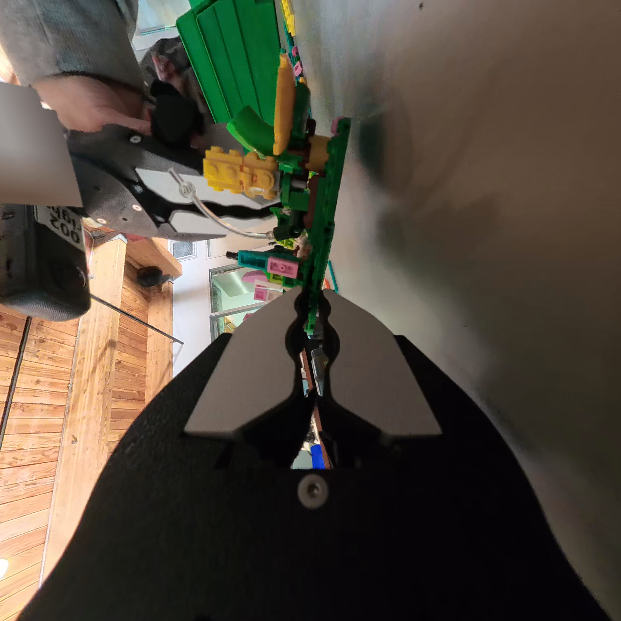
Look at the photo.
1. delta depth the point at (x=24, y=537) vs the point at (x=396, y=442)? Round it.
208cm
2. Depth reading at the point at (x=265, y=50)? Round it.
38cm
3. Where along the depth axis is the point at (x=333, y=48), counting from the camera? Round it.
14cm
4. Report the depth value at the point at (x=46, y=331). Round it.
271cm
